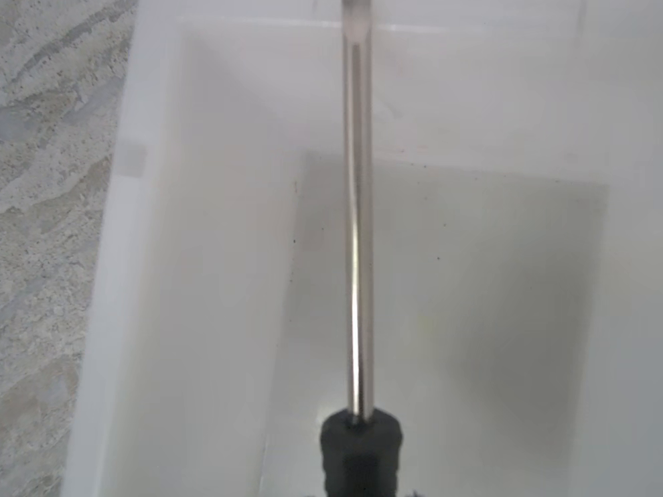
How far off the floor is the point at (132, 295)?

7.6 cm

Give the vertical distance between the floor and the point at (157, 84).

7.7 cm

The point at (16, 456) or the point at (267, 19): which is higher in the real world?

The point at (267, 19)

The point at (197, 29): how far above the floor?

7.5 cm

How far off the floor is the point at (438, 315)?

0.0 cm

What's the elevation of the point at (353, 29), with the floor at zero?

7.5 cm

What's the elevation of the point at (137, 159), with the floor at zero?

7.7 cm

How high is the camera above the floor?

15.3 cm

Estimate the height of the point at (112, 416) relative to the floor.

7.6 cm

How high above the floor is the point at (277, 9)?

7.6 cm

